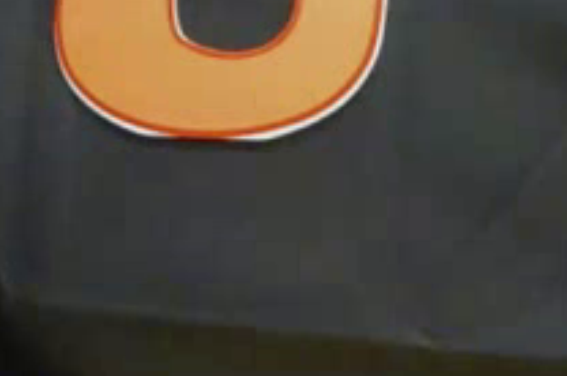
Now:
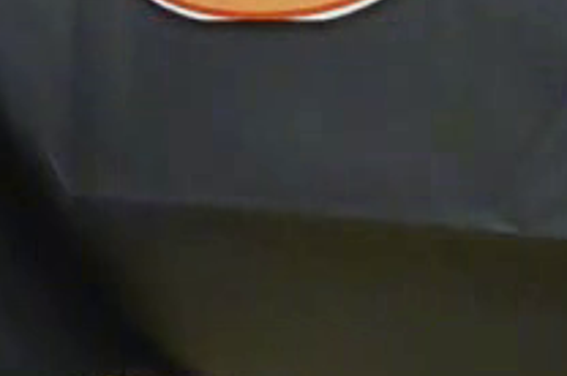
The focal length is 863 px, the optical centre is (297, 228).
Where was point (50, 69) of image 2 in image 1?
out of view
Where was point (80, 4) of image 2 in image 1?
[29, 109]
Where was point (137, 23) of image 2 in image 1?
[82, 134]
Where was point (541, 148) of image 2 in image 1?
[464, 264]
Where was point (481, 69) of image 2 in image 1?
[408, 188]
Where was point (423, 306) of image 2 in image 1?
out of view
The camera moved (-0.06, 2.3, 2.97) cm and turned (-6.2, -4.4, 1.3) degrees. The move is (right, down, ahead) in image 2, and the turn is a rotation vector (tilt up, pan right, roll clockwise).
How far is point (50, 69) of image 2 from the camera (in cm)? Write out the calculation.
In image 1: out of view, so can't triangulate
Estimated depth: about 66.1 cm
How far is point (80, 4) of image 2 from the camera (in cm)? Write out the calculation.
In image 1: (29, 109)
Lens distortion: too large to triangulate
Estimated depth: about 64.7 cm
